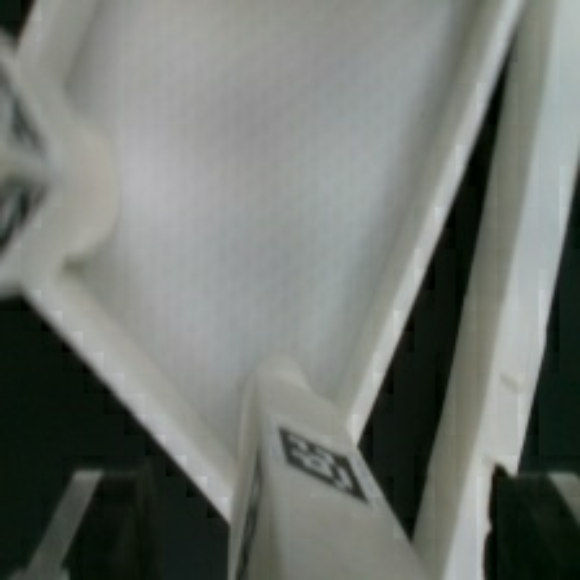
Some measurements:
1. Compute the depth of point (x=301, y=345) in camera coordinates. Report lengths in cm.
Roughly 19 cm.
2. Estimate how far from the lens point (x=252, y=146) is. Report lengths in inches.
Depth: 7 in.
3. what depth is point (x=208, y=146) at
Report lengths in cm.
18 cm.
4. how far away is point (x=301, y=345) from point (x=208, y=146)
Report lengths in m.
That's roughly 0.07 m.
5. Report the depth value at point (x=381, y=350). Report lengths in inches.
Close to 7 in.
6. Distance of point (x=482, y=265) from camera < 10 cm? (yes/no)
No
